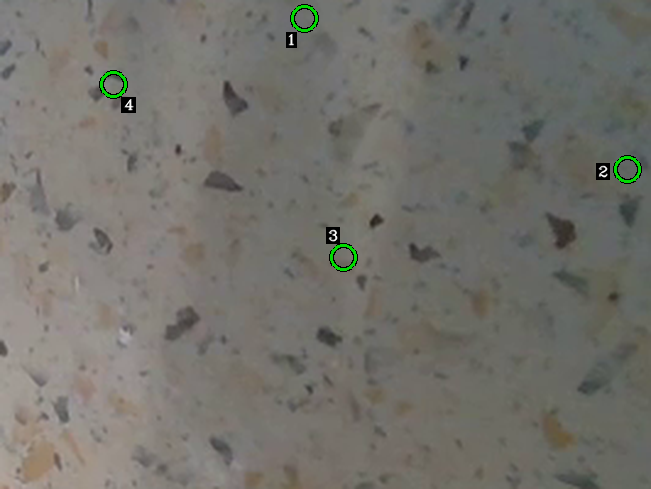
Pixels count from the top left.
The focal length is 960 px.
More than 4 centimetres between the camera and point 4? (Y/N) Y.
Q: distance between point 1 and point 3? Roughly 2.1 centimetres.
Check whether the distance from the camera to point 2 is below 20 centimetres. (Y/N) Y.
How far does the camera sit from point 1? Roughly 8.8 centimetres.
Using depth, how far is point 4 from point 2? Roughly 4.7 centimetres.
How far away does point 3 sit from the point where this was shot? Roughly 8.7 centimetres.
